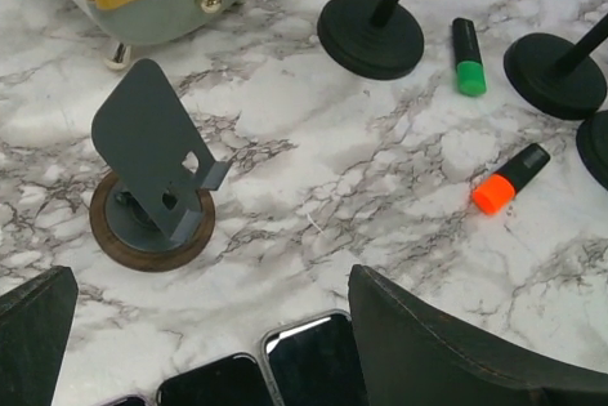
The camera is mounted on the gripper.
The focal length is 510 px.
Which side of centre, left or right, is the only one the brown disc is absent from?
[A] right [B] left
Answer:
A
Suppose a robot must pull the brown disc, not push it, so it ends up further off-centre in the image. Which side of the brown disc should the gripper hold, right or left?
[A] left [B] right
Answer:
A
